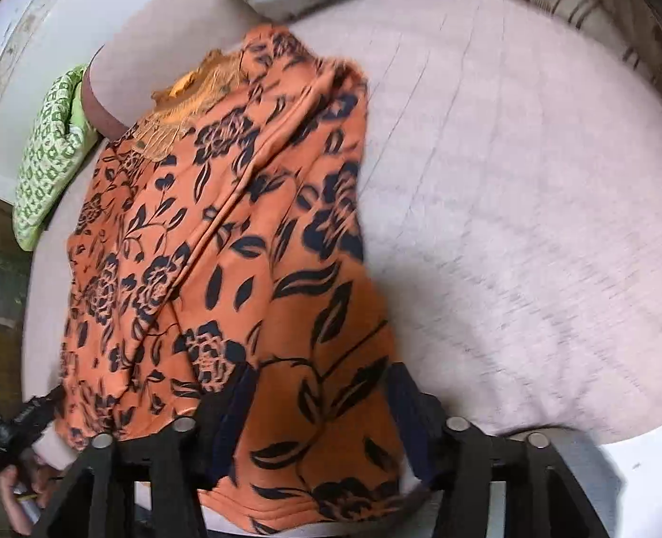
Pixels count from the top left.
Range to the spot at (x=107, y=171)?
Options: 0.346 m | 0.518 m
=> 0.346 m
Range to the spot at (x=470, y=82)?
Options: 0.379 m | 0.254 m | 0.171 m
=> 0.171 m
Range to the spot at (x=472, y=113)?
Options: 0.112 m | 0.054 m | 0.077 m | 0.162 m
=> 0.162 m
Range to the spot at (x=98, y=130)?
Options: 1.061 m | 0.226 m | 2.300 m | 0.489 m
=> 0.489 m
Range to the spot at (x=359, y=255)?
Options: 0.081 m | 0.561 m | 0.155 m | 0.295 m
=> 0.155 m
